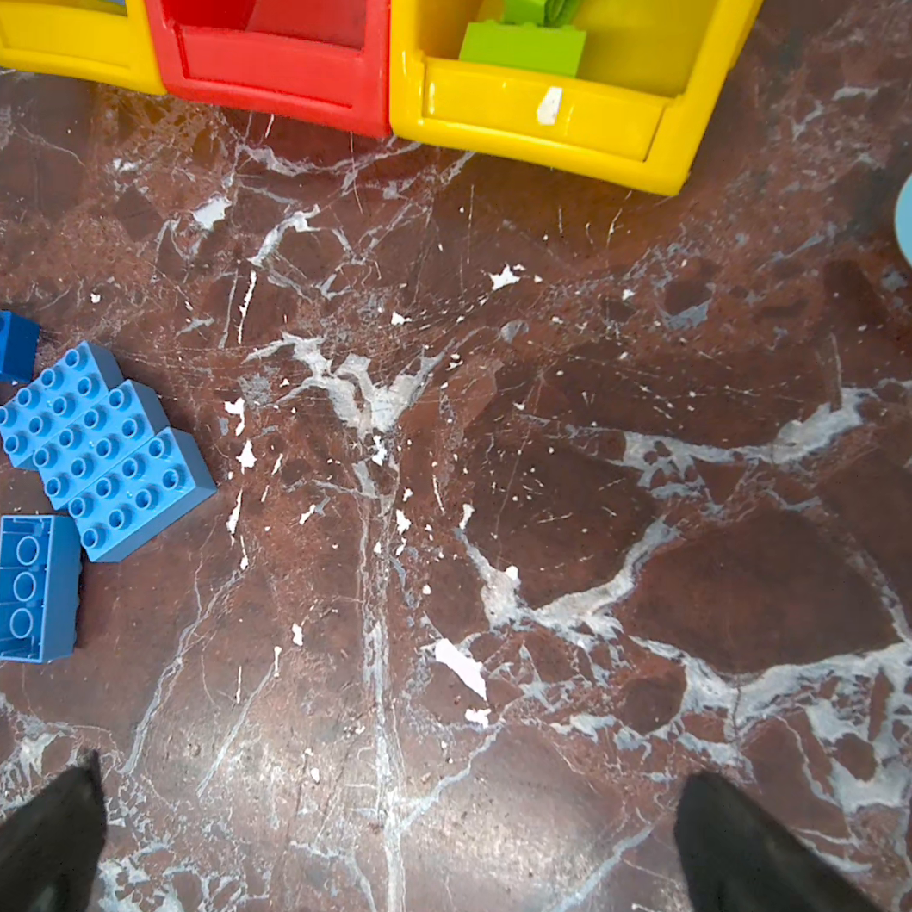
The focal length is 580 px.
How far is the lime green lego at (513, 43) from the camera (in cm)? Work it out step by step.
True span ~ 4.7 cm
Edge pixels: (464, 36), (581, 53)
Span in pixels = sqrt((581 - 464)**2 + (53 - 36)**2) = 118 px
Distance = focal length * true span / span in pixels = 580 * 4.7 / 118 = 23.1 cm
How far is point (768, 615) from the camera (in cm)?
21.6
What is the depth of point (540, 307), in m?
0.25
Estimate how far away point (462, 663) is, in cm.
24.3
